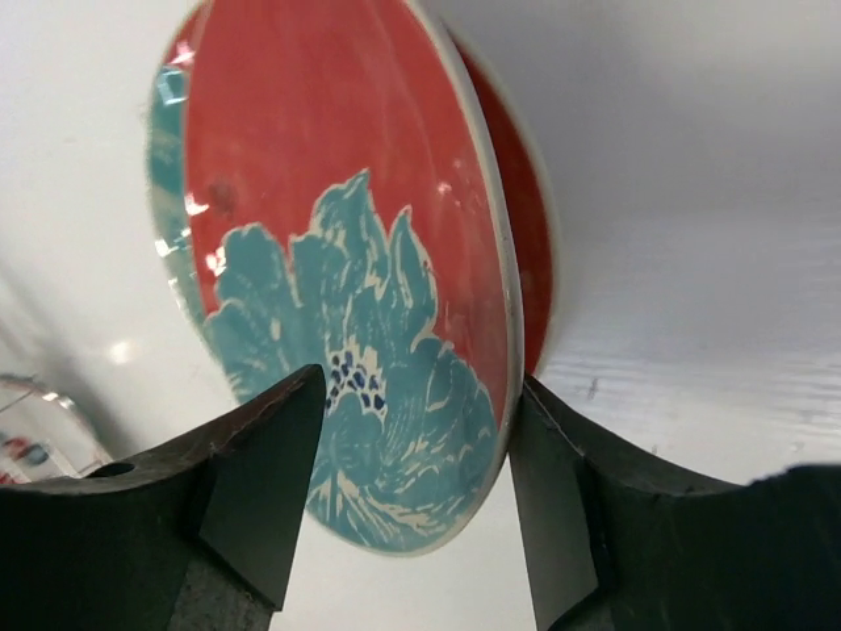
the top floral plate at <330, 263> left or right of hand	left
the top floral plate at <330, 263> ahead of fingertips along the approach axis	6 centimeters
